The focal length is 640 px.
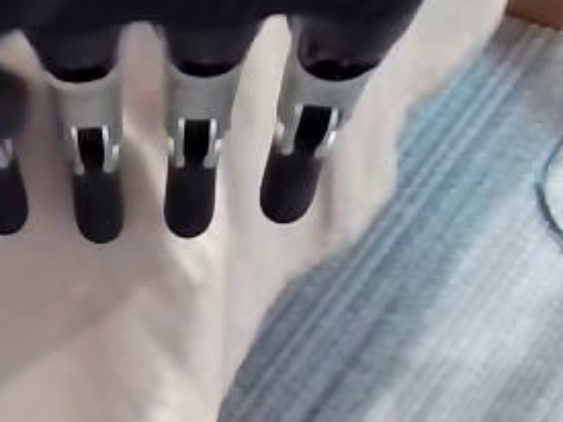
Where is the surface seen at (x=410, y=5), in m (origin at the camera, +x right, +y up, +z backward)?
(0.017, 0.027, -0.100)

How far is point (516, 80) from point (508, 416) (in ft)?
1.347

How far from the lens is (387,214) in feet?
2.504

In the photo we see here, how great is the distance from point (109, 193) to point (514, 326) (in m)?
0.618

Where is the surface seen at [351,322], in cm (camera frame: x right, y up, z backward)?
(7.4, -11.8, -69.2)

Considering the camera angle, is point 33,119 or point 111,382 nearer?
point 33,119

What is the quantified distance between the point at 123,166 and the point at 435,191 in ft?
2.077

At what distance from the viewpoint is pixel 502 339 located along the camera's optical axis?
68.9 centimetres

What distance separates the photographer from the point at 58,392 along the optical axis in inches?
7.01

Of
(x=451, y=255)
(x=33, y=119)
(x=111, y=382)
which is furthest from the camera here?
(x=451, y=255)

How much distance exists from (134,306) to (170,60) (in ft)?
0.272

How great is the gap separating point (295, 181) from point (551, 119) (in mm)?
745

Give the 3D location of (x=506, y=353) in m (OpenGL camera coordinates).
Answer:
(0.226, -0.147, -0.681)

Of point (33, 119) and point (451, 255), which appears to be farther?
point (451, 255)

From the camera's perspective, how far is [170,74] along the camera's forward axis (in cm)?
14.0

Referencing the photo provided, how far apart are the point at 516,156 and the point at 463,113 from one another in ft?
0.261

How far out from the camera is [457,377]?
66.5cm

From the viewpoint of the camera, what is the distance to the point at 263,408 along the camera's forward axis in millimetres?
637

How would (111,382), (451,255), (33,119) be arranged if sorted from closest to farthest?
(33,119) → (111,382) → (451,255)

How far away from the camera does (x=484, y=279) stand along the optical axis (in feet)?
2.377

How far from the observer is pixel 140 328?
0.634ft

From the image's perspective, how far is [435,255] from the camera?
738mm
